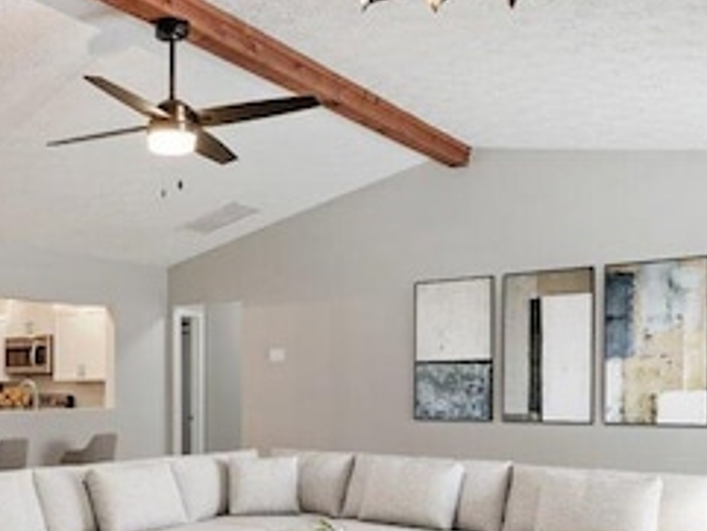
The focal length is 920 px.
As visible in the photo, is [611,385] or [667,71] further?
[611,385]

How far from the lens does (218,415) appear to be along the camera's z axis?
995 centimetres

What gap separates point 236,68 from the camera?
5227 mm

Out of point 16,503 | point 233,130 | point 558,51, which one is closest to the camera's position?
point 16,503

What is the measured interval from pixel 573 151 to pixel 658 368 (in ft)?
5.24

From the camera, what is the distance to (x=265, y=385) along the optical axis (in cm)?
824

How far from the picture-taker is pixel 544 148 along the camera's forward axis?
7.14 meters

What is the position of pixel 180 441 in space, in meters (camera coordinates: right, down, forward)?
(-1.79, 1.83, 9.33)

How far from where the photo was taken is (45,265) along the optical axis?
7.51 metres

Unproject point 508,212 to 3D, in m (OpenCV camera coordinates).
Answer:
(1.05, -0.35, 7.28)

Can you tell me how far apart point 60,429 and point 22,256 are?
1.61m

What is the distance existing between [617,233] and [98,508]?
159 inches

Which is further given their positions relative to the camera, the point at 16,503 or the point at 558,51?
the point at 558,51

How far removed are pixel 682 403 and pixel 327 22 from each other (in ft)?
11.7

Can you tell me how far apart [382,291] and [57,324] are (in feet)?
12.1

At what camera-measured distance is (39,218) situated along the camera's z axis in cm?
680

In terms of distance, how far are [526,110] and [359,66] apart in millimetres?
1228

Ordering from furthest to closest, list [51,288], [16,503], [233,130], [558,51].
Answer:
1. [51,288]
2. [233,130]
3. [558,51]
4. [16,503]

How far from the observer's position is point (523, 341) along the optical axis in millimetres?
7146

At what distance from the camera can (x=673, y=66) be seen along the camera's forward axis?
500 centimetres

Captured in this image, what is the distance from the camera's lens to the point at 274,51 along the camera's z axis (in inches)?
198

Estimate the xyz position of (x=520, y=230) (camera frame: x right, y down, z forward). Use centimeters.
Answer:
(113, -22, 723)
